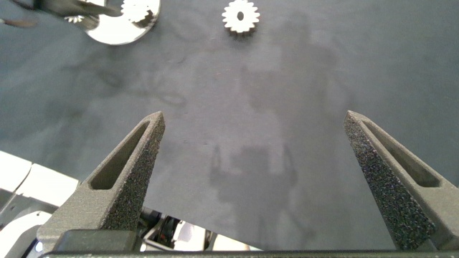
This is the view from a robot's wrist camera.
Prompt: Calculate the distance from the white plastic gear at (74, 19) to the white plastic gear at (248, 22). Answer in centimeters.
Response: The distance is about 26.3cm.

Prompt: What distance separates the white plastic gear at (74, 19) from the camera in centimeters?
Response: Estimated at 35.1cm.

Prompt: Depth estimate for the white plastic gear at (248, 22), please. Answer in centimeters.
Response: Around 33.7cm.

